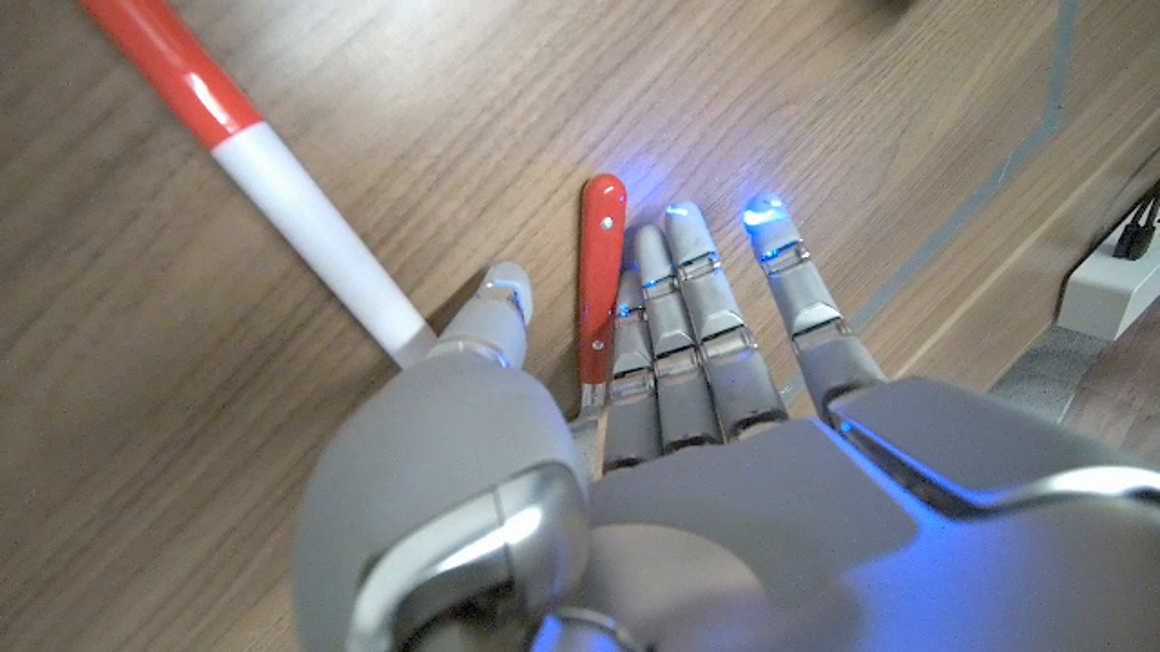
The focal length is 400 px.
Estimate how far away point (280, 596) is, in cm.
16.7
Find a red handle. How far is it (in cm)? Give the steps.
Position in the image: (602, 210)
Opposite edges: (592, 383), (605, 174)
Size in the image = √((605 − 592)² + (383 − 174)²) = 209 px
True size ≈ 8.2 cm
Depth = focal length × true size ÷ size in the image = 400 × 8.2 ÷ 209 = 15.7 cm
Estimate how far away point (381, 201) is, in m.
0.131
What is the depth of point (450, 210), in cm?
14.0
